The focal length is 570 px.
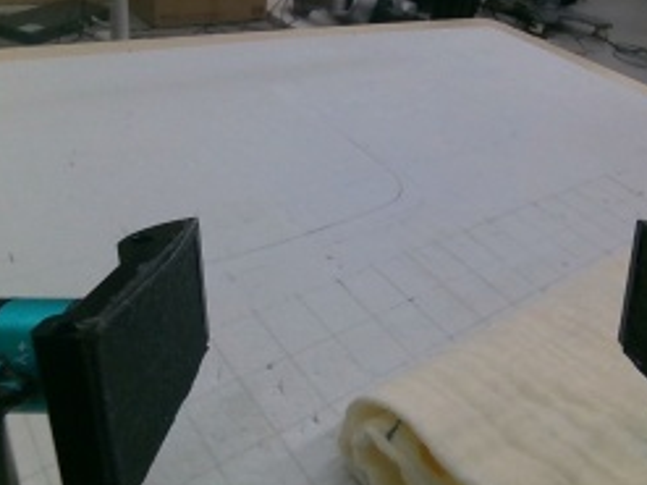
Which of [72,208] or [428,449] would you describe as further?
[72,208]

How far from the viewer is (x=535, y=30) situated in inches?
122.21

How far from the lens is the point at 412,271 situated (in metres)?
0.250

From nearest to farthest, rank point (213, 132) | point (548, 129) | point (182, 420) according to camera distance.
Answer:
point (182, 420) → point (213, 132) → point (548, 129)

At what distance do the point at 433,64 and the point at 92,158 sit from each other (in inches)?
11.85

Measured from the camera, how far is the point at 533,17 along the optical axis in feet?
10.519

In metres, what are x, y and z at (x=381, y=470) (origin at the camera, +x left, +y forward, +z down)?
(-0.016, 0.157, 0.062)

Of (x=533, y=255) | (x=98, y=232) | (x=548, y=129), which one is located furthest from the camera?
(x=548, y=129)

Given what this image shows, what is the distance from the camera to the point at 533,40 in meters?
0.595

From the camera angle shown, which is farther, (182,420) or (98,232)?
(98,232)

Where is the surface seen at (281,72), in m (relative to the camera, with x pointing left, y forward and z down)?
(0.030, 0.413, -0.124)

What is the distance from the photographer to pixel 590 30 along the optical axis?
3.348 meters

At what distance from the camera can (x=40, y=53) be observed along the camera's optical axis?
38.1cm

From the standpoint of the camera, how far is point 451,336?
220mm

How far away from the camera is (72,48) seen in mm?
403

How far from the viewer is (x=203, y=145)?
312 millimetres

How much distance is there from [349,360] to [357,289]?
38 millimetres

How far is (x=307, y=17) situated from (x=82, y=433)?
2.669 m

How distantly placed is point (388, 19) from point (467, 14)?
1.090 meters

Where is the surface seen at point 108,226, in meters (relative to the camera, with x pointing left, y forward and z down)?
(0.090, 0.246, -0.007)

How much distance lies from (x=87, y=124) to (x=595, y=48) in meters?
3.380

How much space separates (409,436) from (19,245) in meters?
0.171

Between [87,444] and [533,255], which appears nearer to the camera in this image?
[87,444]
